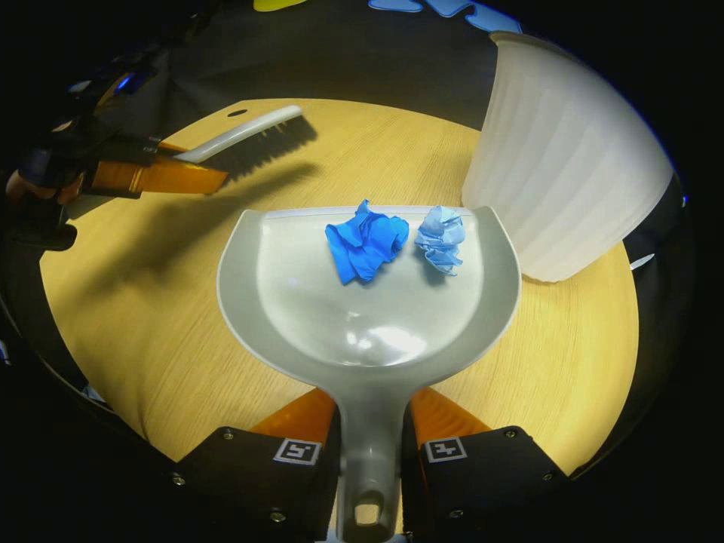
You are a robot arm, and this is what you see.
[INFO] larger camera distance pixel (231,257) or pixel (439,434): pixel (231,257)
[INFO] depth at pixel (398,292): 16.5 centimeters
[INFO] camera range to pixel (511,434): 5.9 centimeters
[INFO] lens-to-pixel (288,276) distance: 17.3 centimeters
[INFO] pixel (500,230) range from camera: 15.8 centimeters
